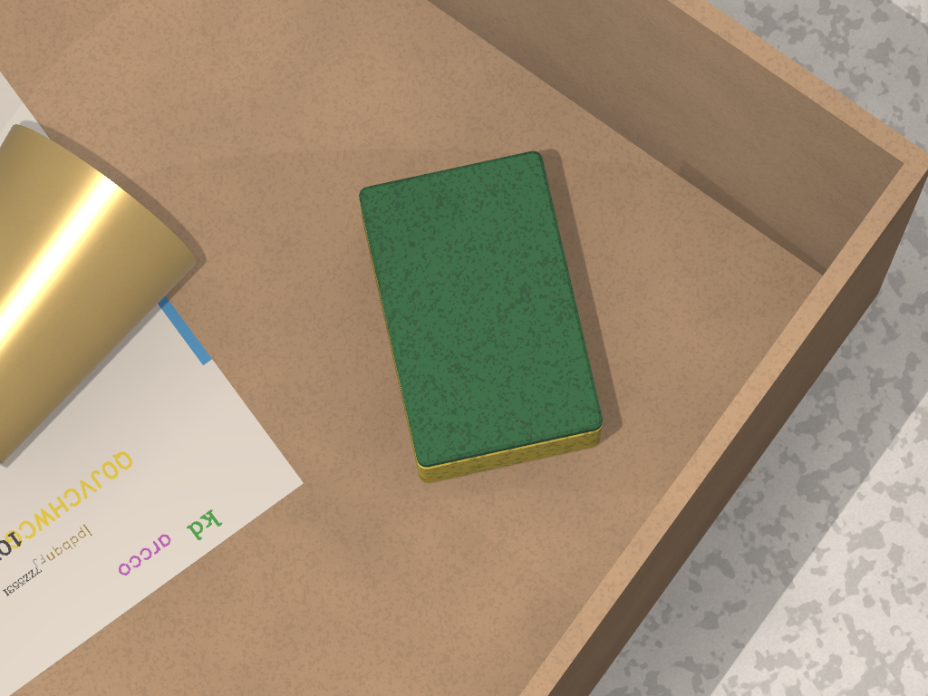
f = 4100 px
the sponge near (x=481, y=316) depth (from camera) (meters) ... 1.2
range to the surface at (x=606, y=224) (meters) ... 1.3
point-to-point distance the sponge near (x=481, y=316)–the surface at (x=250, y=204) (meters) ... 0.1
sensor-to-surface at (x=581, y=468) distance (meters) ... 1.2
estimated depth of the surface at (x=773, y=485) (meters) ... 1.2
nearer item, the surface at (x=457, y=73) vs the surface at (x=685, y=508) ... surface at (x=685, y=508)
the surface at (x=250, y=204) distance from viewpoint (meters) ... 1.3
